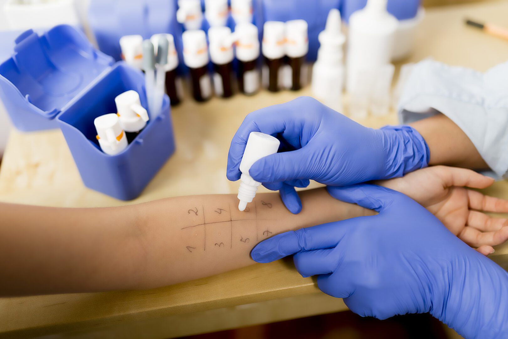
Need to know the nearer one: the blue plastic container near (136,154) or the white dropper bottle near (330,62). The blue plastic container
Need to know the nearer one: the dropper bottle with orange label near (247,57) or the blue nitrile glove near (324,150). The blue nitrile glove
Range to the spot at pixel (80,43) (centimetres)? Roughly 50.2 cm
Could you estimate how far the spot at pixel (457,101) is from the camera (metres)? Roughly 0.488 m
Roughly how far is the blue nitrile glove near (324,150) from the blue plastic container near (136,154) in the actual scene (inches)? Roughly 6.4 in
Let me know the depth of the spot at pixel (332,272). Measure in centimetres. Roughly 40.8 cm
